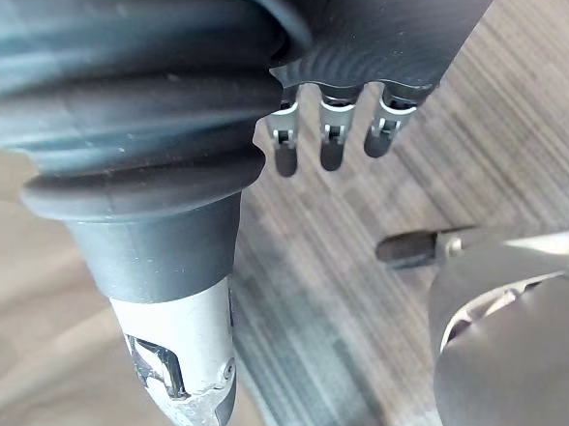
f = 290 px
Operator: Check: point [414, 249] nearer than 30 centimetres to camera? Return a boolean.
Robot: false
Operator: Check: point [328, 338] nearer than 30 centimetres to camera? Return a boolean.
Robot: false
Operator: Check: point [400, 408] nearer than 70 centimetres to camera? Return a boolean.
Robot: true
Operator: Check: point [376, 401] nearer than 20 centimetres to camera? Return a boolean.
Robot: false
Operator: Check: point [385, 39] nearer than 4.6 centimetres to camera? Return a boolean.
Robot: false
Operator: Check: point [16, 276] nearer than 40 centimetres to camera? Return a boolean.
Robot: true
